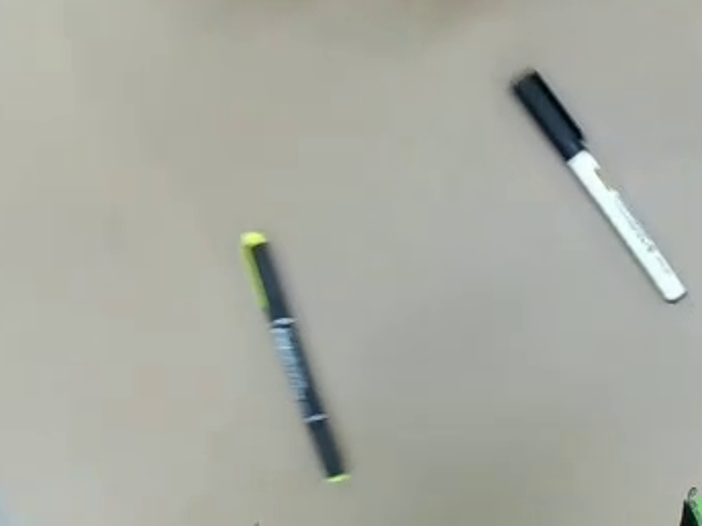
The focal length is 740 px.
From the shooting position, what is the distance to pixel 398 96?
37.4 centimetres

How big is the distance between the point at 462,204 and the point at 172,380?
0.180 metres

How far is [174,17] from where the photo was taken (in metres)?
0.398

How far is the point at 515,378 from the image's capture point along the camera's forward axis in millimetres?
359

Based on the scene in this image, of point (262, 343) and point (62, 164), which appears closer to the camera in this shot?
point (262, 343)

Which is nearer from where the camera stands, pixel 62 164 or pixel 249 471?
pixel 249 471

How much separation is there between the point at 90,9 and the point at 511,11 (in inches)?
9.58

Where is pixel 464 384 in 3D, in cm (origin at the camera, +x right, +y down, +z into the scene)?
(5.6, 6.1, 36.3)

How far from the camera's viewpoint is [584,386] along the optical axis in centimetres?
35.3

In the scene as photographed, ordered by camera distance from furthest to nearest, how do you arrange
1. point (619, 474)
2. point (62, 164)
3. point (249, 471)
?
point (62, 164) > point (249, 471) > point (619, 474)

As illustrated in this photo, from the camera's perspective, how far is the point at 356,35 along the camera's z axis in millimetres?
379

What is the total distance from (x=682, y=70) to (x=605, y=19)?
0.049 meters

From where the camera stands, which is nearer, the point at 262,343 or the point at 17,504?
the point at 262,343

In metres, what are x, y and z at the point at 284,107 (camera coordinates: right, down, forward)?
(-0.036, -0.082, 0.385)

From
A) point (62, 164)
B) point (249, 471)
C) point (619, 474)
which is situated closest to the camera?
point (619, 474)

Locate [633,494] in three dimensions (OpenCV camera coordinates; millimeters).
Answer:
(144, 118, 346)

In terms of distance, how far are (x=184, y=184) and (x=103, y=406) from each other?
13.3 centimetres

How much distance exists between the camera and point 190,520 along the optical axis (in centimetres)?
38.7

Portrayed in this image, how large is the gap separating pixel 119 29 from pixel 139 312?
0.164m

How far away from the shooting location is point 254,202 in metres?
0.385

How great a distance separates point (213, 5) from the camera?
39.4cm

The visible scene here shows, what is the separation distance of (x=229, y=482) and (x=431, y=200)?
0.184 metres

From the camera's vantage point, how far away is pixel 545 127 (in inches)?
13.93
